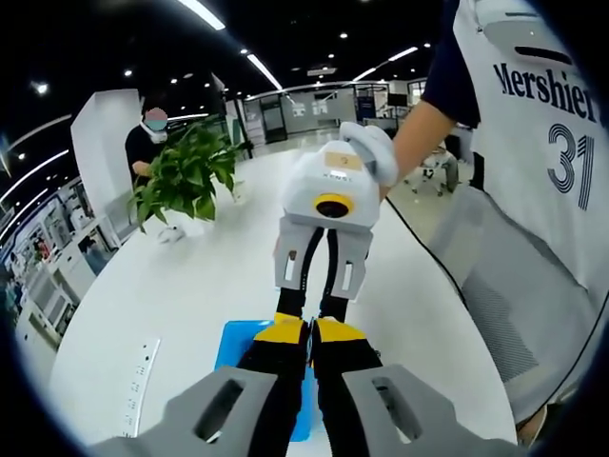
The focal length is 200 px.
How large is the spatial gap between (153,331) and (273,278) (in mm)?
305

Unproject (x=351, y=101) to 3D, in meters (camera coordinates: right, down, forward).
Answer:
(1.377, -4.014, 5.255)

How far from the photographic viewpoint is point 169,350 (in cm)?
26.1

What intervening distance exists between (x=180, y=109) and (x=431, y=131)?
20.460 feet

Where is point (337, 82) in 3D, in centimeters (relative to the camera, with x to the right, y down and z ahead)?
(92.4, -457.3, 496.5)

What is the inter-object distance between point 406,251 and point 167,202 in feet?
2.011

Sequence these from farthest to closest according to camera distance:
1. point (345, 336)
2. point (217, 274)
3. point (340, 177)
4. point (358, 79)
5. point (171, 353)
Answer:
1. point (358, 79)
2. point (217, 274)
3. point (171, 353)
4. point (340, 177)
5. point (345, 336)

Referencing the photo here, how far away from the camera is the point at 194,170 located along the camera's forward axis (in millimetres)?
445

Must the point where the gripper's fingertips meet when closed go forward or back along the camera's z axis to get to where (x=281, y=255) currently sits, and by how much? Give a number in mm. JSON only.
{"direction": "forward", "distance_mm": 62}

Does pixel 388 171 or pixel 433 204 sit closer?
pixel 388 171

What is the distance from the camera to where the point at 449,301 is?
271mm

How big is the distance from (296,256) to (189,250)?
0.513 metres

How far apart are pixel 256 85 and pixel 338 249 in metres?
6.339

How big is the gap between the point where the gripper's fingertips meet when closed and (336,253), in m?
0.075

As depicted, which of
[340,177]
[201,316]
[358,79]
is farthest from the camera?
[358,79]

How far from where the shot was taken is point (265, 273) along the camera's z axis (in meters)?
0.420

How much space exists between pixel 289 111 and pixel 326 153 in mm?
6509

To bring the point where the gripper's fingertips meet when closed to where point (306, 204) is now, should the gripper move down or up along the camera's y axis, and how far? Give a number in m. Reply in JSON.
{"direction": "up", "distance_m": 0.077}

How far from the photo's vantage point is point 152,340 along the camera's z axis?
0.905 ft

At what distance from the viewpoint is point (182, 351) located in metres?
0.262

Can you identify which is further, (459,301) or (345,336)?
(459,301)

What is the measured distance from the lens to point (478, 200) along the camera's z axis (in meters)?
0.274

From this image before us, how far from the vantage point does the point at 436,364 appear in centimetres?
19.2

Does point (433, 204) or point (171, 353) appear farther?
point (433, 204)

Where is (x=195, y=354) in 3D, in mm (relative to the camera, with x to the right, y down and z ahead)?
(-194, 216, 259)

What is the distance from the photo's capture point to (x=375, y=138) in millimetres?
148

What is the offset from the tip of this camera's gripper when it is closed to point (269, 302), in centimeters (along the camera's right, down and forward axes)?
(-7.3, 7.5, 23.6)
